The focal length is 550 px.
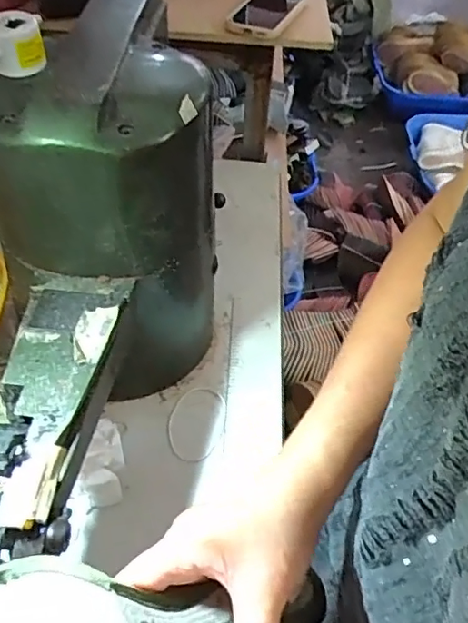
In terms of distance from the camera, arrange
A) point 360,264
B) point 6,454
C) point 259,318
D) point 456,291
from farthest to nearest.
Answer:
point 360,264
point 259,318
point 6,454
point 456,291

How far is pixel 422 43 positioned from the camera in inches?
90.53

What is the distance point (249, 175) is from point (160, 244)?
1.502 feet

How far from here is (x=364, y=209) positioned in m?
1.916

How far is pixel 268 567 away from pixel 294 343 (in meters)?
1.040

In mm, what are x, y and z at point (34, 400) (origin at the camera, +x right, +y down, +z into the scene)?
(-146, 65, 401)

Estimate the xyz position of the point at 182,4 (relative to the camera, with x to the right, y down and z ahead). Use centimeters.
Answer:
(-7.9, -46.7, 84.2)

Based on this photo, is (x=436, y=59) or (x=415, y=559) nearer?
(x=415, y=559)

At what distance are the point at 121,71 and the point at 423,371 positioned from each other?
0.347m

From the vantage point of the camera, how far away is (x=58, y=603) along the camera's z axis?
23.9cm

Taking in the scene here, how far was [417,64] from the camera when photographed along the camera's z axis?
2.256 m

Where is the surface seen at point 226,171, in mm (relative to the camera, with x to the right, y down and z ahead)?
(-12, -220, 864)

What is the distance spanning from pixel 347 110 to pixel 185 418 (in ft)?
6.987

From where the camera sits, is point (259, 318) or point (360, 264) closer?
point (259, 318)

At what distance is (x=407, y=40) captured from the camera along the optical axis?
92.23 inches

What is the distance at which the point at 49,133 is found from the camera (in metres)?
0.394

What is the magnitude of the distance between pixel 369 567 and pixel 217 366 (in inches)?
15.43

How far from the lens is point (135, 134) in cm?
41.3

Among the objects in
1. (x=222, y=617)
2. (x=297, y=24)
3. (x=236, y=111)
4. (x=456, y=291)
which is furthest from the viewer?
(x=236, y=111)

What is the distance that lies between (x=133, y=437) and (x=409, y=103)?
2.289m

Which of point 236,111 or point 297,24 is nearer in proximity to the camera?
point 297,24

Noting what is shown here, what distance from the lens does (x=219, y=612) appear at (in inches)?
11.50

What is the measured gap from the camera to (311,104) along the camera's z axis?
7.697 feet
